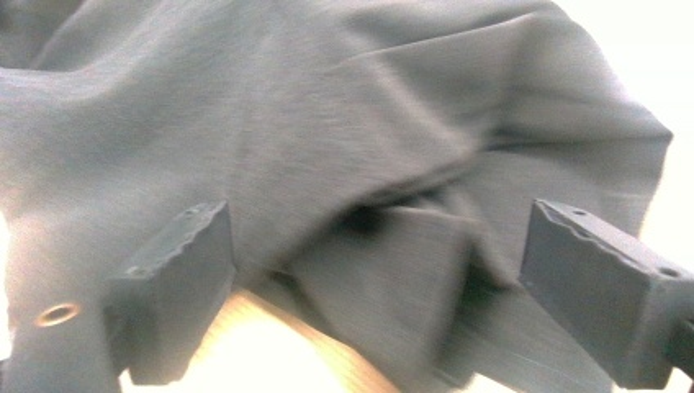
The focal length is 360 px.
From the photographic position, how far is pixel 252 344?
0.136m

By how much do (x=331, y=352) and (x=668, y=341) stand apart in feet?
0.319

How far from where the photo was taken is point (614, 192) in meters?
0.173

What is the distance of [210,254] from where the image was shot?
81 mm

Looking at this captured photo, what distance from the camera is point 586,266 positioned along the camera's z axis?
0.239ft

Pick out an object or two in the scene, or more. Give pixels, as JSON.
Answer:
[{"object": "garment", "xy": [328, 123]}]

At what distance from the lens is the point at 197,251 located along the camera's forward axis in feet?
0.248

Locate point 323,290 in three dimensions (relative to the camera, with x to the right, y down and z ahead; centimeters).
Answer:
(-0.9, 3.8, 14.4)

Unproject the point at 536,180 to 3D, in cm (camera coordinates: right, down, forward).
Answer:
(9.6, -0.8, 17.9)

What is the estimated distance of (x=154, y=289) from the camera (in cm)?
6.1

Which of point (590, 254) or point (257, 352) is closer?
point (590, 254)

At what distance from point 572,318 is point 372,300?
76 mm

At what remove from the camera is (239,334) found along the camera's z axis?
0.442 feet

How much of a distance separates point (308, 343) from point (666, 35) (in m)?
0.291

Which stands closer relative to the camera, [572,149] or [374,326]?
[374,326]

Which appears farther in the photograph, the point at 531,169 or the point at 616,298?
the point at 531,169

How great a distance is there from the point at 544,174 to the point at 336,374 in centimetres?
14.0

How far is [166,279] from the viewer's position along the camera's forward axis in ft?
0.212
